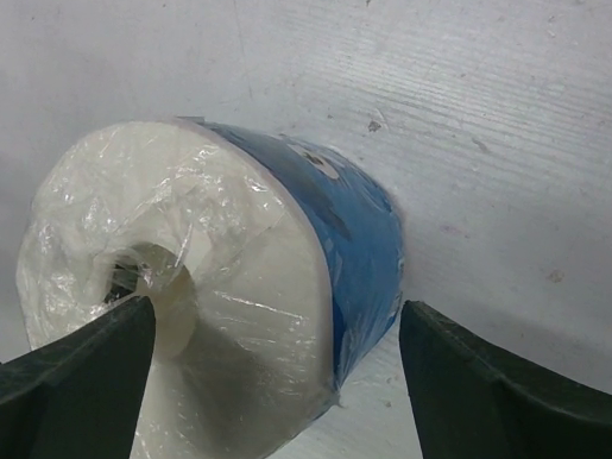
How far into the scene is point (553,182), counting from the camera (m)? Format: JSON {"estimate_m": 0.199}
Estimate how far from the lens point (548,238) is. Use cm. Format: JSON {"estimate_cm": 20.1}
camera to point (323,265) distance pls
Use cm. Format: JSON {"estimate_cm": 12.8}
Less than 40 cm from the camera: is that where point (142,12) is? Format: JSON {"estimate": true}
